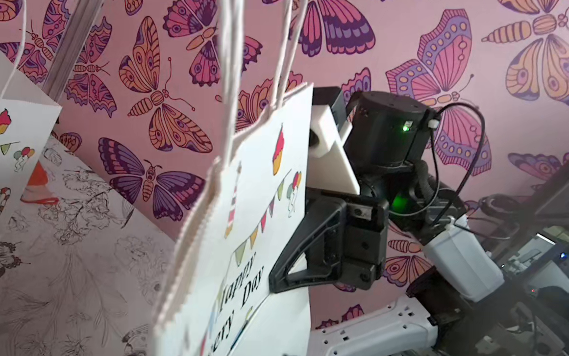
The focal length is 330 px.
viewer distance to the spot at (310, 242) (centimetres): 25.4
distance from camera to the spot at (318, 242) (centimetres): 26.7
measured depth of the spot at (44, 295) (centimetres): 42.5
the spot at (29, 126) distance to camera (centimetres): 30.5
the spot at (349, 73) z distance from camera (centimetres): 70.8
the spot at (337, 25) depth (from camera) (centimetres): 69.4
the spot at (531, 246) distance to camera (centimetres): 68.3
